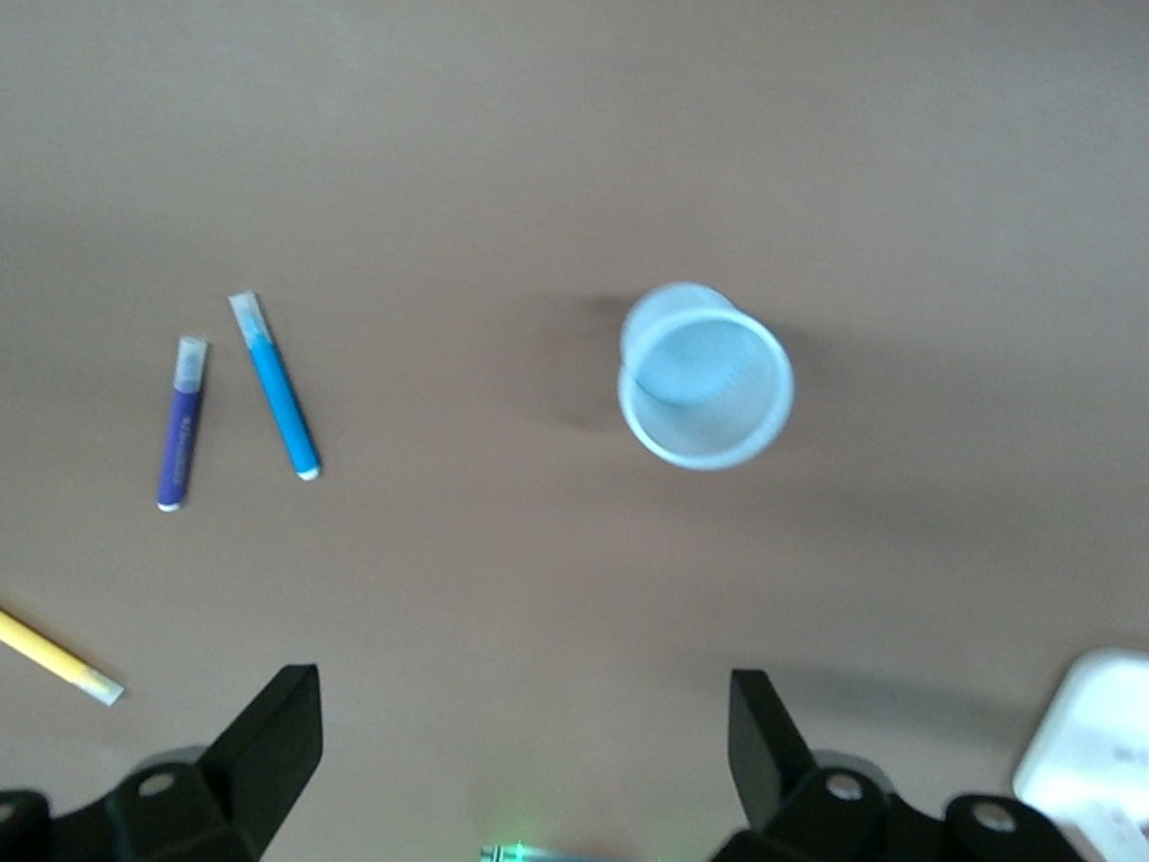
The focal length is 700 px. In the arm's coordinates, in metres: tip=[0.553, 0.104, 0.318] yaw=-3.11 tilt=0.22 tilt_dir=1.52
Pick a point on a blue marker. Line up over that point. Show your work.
Blue marker: at (273, 385)
Spot straight below the gripper: (566, 362)
Error right in the image ≈ -0.198 m
Error up in the image ≈ -0.013 m
Image right, in the arm's axes = (cos(yaw), sin(yaw)) = (cos(-3.11), sin(-3.11)) = (-1.000, -0.032)
Image up, in the arm's axes = (-sin(yaw), cos(yaw)) = (0.032, -1.000)
Move = error right × image right + error up × image up = -0.198 × (-1.000, -0.032) + (-0.013) × (0.032, -1.000) = (0.198, 0.019) m
Target = tip + move = (0.553, 0.104) + (0.198, 0.019) = (0.751, 0.123) m
Distance to move = √(0.198² + 0.019²) = 0.199 m
Lined up before moving (within 0.02 m)? 0.199 ≥ 0.02, so no
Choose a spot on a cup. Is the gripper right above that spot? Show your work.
Cup: at (706, 376)
Spot straight below the gripper: (566, 362)
Error right in the image ≈ 0.094 m
Error up in the image ≈ -0.009 m
Image right, in the arm's axes = (cos(yaw), sin(yaw)) = (cos(-3.11), sin(-3.11)) = (-1.000, -0.032)
Image up, in the arm's axes = (-sin(yaw), cos(yaw)) = (0.032, -1.000)
Move = error right × image right + error up × image up = 0.094 × (-1.000, -0.032) + (-0.009) × (0.032, -1.000) = (-0.094, 0.006) m
Target = tip + move = (0.553, 0.104) + (-0.094, 0.006) = (0.459, 0.110) m
Distance to move = √((-0.094)² + 0.006²) = 0.094 m
Lined up (within 0.02 m)? 0.094 ≥ 0.02, so no
